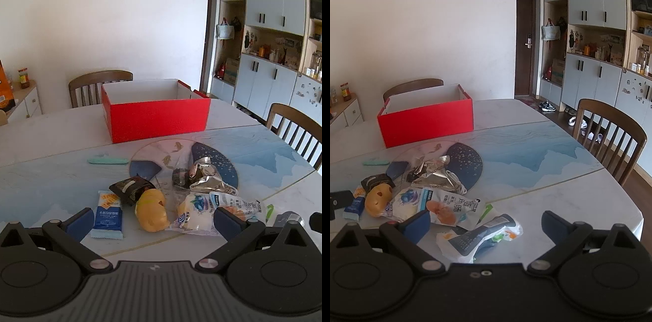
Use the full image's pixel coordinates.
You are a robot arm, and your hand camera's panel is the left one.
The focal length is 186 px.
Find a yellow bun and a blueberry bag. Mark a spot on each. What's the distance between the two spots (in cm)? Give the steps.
Yellow bun: at (152, 210), depth ~ 25.6 cm
Blueberry bag: at (193, 213), depth ~ 25.6 cm
Offset in the image plane ~ 5.9 cm
Depth offset = 25.6 - 25.6 = 0.0 cm
Distance = sqrt(offset in the image plane**2 + depth offset**2) = sqrt(5.9**2 + 0.0**2) = 5.9 cm
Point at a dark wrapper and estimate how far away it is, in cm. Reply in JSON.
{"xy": [131, 189], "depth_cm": 30.2}
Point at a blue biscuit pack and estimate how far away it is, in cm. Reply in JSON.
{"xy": [108, 214], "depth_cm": 28.3}
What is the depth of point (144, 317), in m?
0.04
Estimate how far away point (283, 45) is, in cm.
167.1
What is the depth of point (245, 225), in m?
0.09
